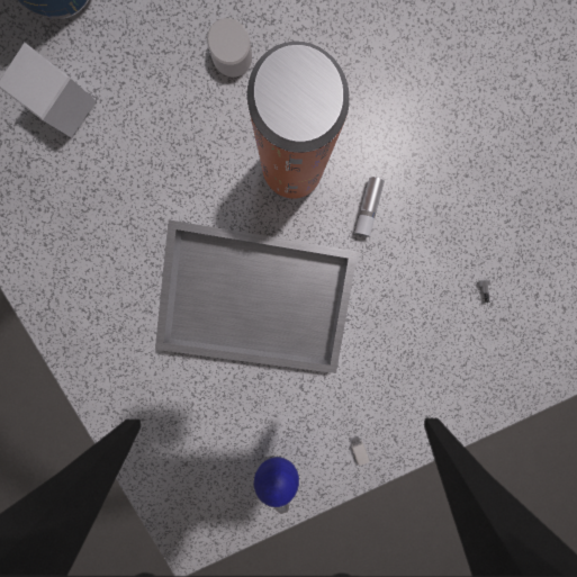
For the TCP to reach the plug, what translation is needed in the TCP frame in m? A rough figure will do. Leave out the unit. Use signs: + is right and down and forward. (+0.06, +0.17, +0.16)
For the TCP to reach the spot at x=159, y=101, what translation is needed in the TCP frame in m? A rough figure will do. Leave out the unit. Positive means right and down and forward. (-0.12, -0.14, +0.23)
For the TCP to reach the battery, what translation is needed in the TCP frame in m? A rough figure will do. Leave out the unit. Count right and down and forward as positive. (+0.06, -0.06, +0.21)
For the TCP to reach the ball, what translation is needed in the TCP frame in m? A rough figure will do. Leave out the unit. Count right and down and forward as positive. (-0.02, +0.17, +0.12)
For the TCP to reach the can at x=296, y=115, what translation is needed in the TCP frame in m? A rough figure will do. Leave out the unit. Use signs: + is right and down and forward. (+0.00, -0.11, +0.10)
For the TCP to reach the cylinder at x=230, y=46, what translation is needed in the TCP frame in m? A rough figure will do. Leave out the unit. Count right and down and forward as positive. (-0.05, -0.17, +0.23)
